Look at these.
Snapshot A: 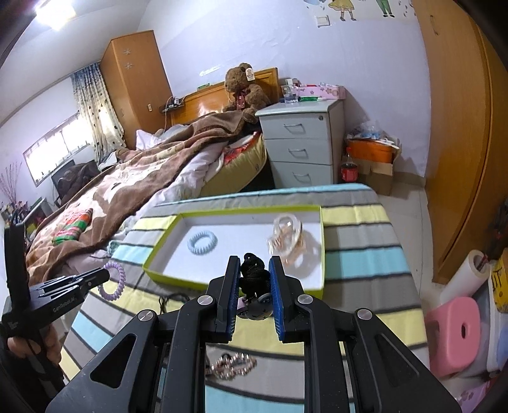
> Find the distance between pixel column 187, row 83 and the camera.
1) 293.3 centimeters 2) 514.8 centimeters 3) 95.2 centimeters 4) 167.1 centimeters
4
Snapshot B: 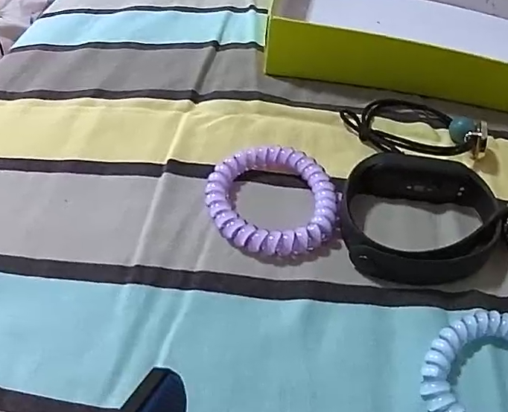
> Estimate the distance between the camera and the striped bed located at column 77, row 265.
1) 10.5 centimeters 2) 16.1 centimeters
2
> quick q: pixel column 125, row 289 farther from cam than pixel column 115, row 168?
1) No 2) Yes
1
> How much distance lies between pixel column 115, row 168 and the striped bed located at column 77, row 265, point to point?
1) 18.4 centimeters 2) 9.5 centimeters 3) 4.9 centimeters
3
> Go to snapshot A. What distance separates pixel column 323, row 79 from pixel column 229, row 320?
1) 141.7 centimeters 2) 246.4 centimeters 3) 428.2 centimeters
1
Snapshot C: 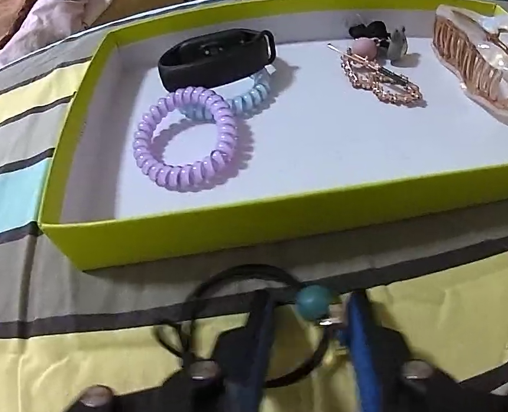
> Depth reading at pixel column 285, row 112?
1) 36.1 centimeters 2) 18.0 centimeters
2
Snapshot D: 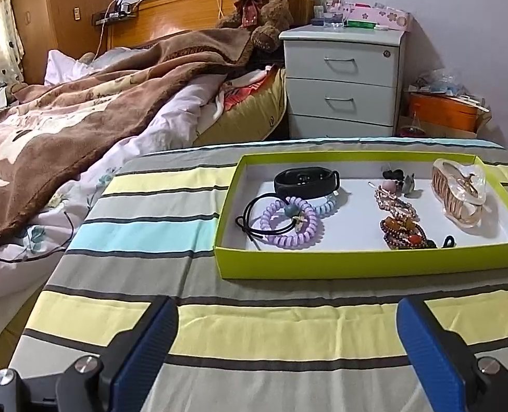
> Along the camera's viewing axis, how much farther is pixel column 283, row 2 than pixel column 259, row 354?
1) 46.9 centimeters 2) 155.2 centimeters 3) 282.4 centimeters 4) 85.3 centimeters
4
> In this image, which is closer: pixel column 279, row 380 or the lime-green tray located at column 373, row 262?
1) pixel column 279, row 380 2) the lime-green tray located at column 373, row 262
1
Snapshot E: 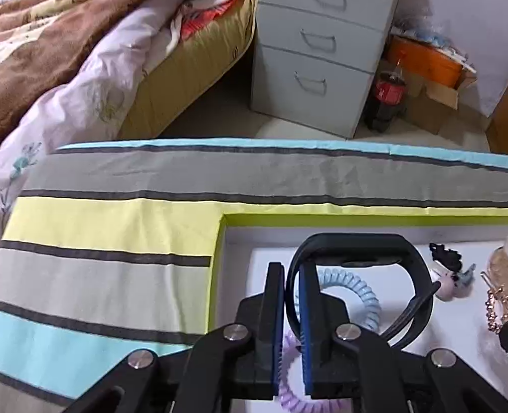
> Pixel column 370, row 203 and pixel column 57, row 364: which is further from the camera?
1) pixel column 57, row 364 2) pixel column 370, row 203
2
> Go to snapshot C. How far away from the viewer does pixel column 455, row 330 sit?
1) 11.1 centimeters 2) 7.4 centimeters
1
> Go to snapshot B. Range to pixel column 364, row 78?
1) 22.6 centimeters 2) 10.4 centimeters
1
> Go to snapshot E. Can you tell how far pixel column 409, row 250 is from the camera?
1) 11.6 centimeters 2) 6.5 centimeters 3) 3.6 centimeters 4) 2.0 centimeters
1
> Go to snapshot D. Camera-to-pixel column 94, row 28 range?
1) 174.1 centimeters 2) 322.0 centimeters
1
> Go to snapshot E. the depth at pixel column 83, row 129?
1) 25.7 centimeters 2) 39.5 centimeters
2
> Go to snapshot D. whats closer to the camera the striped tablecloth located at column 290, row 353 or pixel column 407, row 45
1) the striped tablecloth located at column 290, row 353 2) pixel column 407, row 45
1
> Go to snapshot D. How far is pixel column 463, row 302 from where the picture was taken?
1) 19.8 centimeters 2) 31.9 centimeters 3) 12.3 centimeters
1
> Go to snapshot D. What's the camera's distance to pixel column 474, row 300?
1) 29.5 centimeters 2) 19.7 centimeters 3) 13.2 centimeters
2
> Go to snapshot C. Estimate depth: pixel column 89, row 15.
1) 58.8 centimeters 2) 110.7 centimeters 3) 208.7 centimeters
1
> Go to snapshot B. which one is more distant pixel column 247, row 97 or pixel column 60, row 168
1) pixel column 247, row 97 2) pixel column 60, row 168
1
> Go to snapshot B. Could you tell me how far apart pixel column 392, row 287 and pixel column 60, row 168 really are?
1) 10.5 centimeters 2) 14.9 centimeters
2
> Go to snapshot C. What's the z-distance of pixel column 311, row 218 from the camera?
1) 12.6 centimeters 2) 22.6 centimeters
1
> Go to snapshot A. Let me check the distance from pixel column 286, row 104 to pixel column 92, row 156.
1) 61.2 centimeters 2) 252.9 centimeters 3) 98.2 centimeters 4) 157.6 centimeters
2
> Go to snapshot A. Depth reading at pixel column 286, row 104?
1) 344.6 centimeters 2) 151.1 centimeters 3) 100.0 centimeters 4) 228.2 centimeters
3
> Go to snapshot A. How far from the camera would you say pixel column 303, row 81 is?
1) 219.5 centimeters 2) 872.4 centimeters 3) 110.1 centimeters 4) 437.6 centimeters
3
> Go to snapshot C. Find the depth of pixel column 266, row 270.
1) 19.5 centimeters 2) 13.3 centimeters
2
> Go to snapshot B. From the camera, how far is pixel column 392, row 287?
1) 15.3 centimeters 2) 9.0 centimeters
1
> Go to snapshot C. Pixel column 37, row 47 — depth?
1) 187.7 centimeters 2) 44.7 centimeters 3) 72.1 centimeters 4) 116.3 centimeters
2
